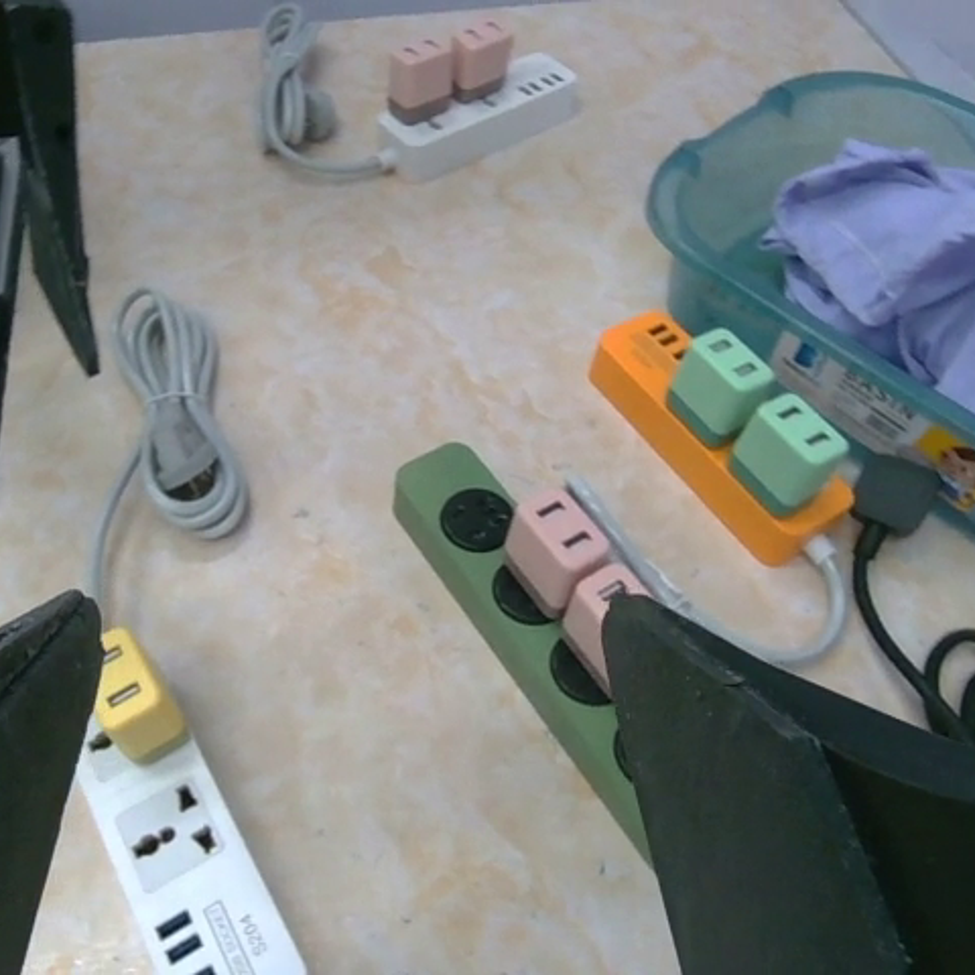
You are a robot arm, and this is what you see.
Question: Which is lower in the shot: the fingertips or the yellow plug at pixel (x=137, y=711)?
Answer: the yellow plug at pixel (x=137, y=711)

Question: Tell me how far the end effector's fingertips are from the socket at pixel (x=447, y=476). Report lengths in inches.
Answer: about 11.9 inches

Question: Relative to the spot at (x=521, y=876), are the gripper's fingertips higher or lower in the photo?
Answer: higher

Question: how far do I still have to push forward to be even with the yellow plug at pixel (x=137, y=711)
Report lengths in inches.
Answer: about 2.7 inches

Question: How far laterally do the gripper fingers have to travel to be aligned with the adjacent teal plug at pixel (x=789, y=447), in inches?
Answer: right 7.6 inches

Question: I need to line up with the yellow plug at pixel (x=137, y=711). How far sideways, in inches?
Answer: left 3.4 inches

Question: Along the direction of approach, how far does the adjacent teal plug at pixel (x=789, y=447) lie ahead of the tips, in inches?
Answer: about 7.7 inches

